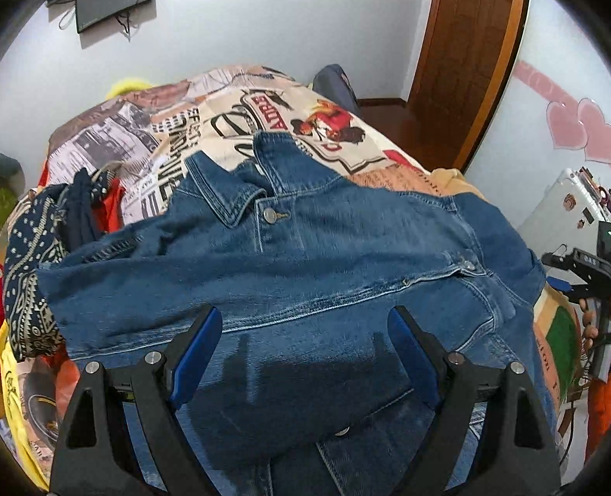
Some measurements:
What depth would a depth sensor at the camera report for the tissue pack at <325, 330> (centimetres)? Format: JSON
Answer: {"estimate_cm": null}
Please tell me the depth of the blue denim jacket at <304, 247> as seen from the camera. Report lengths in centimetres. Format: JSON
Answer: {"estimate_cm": 23.0}
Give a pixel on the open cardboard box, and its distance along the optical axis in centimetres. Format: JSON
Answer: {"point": null, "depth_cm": null}
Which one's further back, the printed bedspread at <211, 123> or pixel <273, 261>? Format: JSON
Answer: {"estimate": "printed bedspread at <211, 123>"}
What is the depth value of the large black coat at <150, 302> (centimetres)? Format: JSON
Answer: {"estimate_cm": null}
